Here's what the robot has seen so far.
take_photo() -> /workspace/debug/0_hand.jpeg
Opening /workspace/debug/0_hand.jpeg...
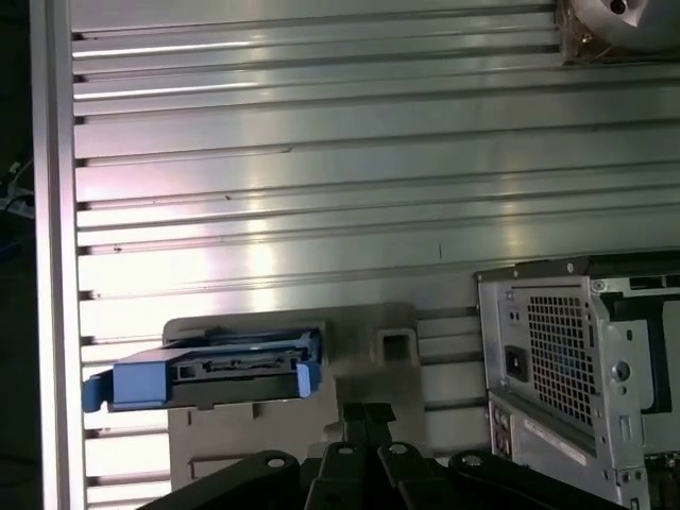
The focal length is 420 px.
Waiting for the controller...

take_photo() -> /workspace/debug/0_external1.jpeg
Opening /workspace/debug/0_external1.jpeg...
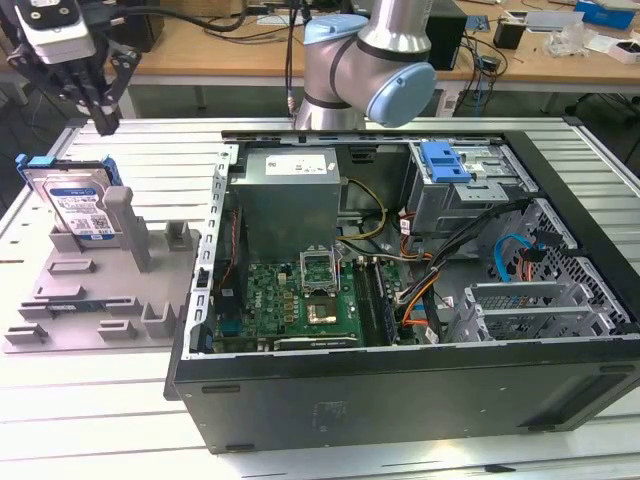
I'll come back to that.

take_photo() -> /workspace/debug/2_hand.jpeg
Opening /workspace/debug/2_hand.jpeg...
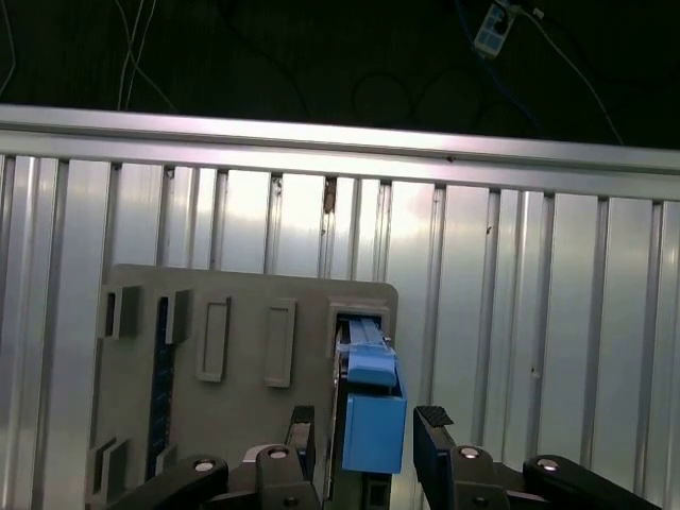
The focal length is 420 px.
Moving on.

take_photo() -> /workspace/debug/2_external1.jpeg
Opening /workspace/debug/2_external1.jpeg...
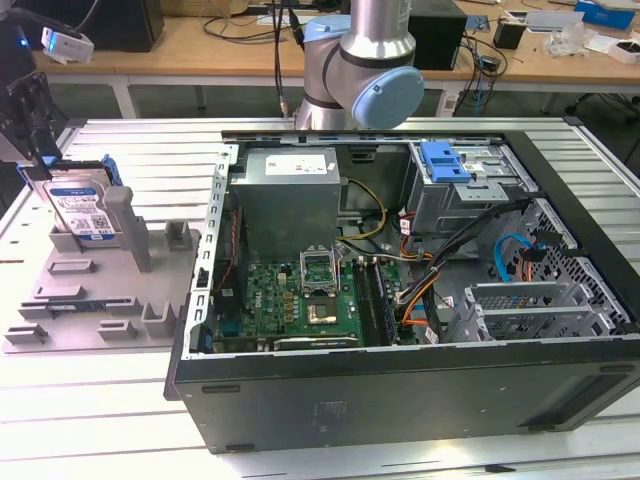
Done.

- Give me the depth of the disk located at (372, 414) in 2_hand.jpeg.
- Approximately 145 millimeters.
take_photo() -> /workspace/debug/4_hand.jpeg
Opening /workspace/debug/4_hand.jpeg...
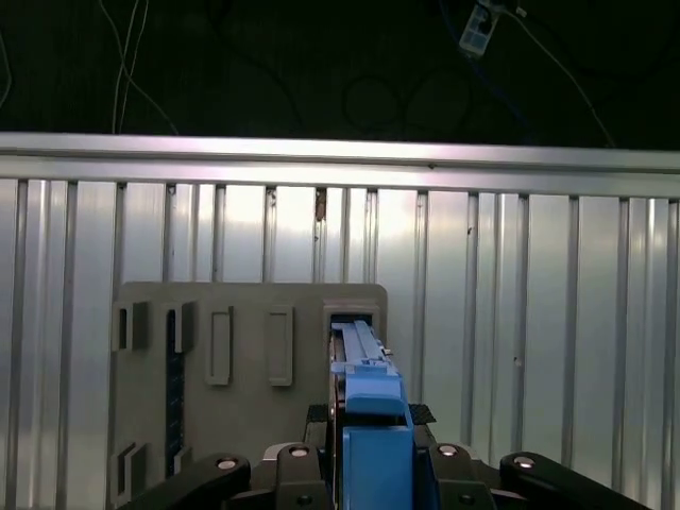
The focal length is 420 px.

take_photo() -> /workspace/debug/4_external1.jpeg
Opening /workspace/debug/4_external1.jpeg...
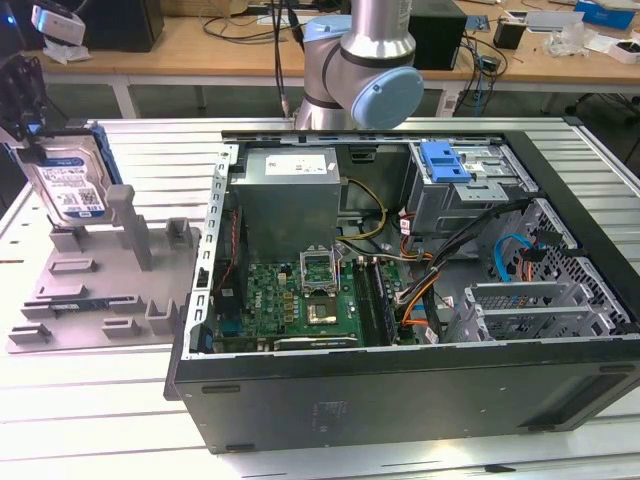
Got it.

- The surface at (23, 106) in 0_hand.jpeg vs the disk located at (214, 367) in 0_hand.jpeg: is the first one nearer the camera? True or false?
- False.
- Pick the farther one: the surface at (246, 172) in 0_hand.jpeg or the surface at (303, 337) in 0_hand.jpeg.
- The surface at (246, 172) in 0_hand.jpeg.
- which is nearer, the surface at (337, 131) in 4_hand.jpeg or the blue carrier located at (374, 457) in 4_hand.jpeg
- The blue carrier located at (374, 457) in 4_hand.jpeg.
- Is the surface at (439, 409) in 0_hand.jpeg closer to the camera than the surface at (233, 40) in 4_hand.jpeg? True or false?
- True.
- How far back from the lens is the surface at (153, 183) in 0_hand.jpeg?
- Approximately 376 millimeters.
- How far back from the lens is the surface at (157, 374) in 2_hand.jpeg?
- Approximately 276 millimeters.
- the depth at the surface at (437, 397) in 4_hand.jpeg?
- Approximately 328 millimeters.
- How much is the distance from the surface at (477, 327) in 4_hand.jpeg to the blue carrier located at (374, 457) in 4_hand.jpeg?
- Approximately 226 millimeters.
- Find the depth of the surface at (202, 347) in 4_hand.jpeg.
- Approximately 321 millimeters.
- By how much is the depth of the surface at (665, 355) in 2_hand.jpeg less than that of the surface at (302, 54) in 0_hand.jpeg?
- 83 millimeters.
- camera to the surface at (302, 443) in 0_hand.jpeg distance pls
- Approximately 353 millimeters.
